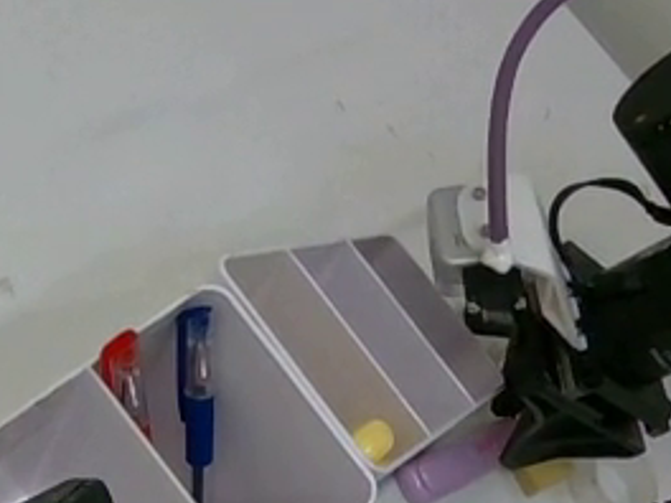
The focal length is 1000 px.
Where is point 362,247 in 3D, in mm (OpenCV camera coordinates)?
(13, -1, 481)

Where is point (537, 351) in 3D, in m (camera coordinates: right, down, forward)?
(0.090, 0.045, 0.441)

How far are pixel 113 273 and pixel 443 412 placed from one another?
17.7 centimetres

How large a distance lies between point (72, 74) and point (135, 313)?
145 millimetres

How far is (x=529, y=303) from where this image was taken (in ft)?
1.370

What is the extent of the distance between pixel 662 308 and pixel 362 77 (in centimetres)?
30.4

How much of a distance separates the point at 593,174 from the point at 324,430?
0.447 m

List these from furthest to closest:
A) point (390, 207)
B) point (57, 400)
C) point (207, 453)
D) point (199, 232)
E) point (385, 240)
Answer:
point (390, 207) → point (199, 232) → point (385, 240) → point (207, 453) → point (57, 400)

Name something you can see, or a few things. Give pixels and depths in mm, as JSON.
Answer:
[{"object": "purple marker", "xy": [453, 461], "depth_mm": 511}]

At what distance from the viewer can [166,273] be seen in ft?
1.673

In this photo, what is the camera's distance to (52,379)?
1.477 feet

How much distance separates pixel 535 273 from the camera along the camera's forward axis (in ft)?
1.309

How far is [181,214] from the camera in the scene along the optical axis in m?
0.535

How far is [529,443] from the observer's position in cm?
47.9

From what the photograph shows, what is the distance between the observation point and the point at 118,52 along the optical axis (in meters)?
0.580

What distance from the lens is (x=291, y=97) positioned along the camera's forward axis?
62.3cm

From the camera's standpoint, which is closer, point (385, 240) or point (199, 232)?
point (385, 240)

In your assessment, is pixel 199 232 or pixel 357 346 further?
pixel 199 232
